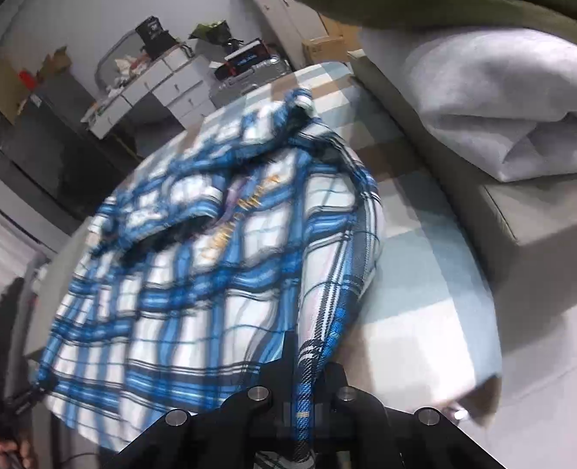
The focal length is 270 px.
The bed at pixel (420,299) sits 17.4cm from the camera.
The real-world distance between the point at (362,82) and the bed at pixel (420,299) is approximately 38.3cm.
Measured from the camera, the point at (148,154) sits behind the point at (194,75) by 39.0cm.
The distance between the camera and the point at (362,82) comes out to 39.6cm.
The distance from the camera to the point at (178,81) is 144.0cm.
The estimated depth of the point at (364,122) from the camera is 32.2cm.
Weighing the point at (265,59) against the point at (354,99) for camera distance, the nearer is the point at (354,99).
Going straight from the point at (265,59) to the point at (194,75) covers 52.5cm.
